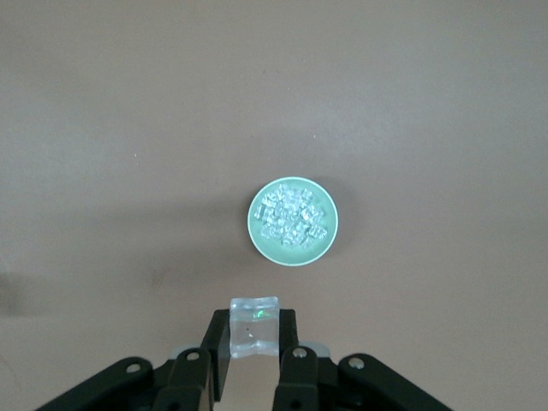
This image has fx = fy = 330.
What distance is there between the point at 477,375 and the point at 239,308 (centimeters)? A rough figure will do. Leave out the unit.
61
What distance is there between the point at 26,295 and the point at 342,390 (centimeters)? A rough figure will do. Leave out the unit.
68
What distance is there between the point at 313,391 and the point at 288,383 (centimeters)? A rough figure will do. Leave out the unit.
1
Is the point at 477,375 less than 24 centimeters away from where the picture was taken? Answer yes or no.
No
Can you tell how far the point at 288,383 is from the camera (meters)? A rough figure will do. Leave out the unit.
0.10
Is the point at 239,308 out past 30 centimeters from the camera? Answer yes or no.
No
